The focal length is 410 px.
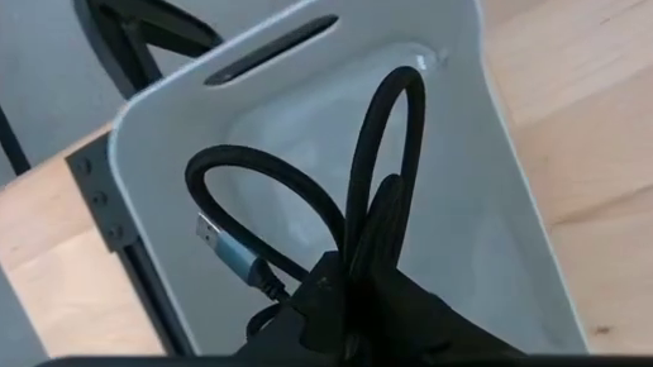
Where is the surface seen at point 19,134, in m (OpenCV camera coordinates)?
(-0.954, -0.152, 1.236)

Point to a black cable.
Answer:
(380, 162)

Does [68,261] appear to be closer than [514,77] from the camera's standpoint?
No

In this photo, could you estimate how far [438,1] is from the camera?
0.499 feet

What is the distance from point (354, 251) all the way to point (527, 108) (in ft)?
0.469

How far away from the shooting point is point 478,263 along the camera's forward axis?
8.33 inches

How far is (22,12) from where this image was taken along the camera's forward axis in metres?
1.176

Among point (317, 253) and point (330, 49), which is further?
point (317, 253)

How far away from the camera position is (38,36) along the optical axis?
1173 mm

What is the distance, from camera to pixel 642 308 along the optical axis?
0.653 ft

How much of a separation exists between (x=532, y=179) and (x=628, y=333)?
9.0 cm

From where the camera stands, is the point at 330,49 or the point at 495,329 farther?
the point at 495,329

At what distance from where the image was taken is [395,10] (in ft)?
0.544

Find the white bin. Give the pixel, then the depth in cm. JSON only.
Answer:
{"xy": [511, 213], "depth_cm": 20.4}

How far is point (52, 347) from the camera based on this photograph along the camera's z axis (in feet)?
0.940

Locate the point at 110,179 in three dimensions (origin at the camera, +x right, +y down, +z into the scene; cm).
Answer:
(-12.3, -0.2, 22.8)

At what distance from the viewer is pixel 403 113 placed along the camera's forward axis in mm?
216

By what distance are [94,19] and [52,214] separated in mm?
148

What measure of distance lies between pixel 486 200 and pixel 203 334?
15.1 centimetres
